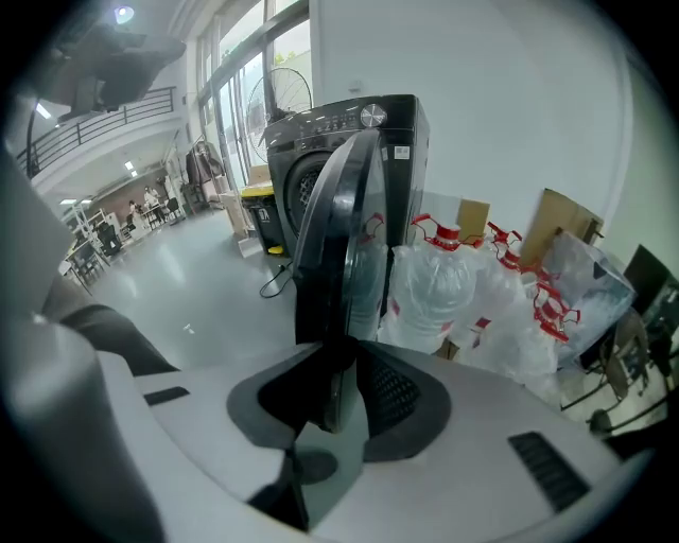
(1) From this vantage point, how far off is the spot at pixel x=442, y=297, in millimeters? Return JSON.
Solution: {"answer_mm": 403}
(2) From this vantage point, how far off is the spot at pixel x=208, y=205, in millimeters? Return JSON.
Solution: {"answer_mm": 3277}
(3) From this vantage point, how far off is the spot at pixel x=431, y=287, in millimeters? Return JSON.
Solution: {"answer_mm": 410}
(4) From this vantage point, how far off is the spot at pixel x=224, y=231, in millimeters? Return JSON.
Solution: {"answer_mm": 1866}
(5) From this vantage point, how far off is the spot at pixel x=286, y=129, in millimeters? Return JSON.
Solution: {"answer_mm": 481}
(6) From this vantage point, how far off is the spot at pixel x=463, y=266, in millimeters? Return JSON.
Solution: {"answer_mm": 387}
